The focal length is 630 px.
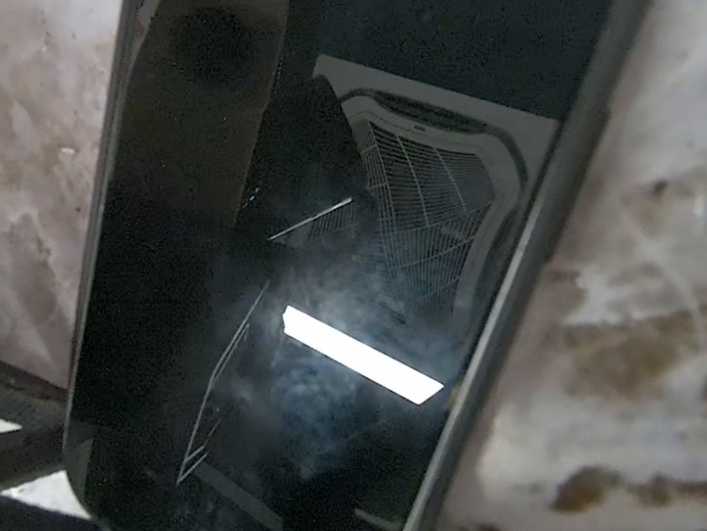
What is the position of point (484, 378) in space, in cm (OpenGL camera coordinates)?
(1.8, -1.5, -9.4)

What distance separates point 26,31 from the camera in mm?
129

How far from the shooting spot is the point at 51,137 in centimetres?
13.1

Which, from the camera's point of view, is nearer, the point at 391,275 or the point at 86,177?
the point at 391,275

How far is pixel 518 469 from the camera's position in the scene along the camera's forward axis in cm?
9.6

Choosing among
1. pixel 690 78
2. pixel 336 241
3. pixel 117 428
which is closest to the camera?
pixel 690 78

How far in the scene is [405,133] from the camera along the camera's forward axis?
0.302 ft

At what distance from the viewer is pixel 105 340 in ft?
0.38

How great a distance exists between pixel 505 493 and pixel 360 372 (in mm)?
27

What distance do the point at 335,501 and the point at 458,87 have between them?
0.213 feet

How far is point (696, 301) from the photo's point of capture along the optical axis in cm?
8.2

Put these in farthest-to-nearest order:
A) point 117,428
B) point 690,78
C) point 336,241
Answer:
1. point 117,428
2. point 336,241
3. point 690,78

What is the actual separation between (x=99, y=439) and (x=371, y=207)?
0.07 m

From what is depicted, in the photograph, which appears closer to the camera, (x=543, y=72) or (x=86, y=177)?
(x=543, y=72)

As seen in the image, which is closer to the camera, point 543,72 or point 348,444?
point 543,72

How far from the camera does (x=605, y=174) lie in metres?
0.08

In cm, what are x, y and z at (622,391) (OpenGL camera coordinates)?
(3.4, -1.5, -8.8)

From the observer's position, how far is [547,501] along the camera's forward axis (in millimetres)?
95

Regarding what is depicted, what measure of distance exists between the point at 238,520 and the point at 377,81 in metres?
0.08

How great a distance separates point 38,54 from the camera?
0.422 ft

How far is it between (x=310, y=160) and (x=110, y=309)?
0.05 m

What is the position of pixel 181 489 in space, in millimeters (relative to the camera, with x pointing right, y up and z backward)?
(-34, -41, -120)

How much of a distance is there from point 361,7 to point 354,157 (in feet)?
0.07
